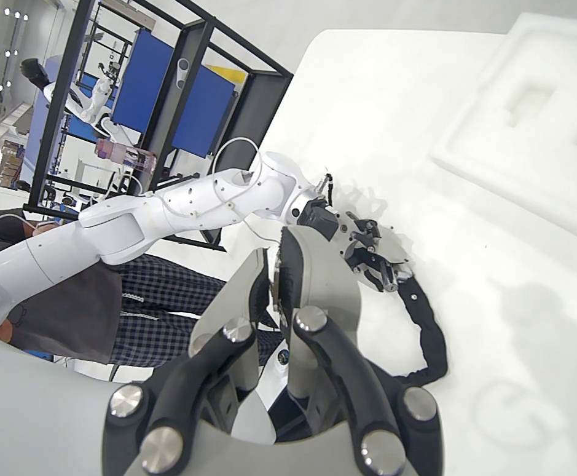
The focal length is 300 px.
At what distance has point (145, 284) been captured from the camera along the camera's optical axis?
850 mm

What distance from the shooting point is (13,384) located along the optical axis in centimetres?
31.7

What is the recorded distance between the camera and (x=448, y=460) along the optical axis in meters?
0.336

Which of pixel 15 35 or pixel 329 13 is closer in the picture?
pixel 329 13

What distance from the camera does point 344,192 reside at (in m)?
0.552

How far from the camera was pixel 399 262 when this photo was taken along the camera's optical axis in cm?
42.5

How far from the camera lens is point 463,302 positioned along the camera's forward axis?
36.7cm

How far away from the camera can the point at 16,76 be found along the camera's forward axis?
493.1 cm

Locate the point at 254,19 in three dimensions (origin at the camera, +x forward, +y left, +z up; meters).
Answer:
(2.301, 0.271, 1.712)

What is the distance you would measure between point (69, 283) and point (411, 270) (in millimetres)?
806

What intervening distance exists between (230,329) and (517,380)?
37.6 cm

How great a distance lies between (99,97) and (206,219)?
2338mm

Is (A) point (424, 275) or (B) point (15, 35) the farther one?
(B) point (15, 35)

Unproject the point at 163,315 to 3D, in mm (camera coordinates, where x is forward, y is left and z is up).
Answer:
(853, 374, -230)

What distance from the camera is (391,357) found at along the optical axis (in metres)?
0.420

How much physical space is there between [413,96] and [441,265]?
0.935 ft

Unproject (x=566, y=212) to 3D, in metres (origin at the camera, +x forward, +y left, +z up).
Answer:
(0.281, -0.280, 0.026)

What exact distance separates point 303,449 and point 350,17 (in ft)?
6.155

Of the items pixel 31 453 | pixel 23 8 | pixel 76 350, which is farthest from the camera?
pixel 23 8

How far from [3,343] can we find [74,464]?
18.4cm

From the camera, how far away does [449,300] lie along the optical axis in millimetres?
379

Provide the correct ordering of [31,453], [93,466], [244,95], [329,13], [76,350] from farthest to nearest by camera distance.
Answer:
[329,13] > [244,95] > [76,350] > [93,466] > [31,453]

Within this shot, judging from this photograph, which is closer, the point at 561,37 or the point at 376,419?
the point at 376,419
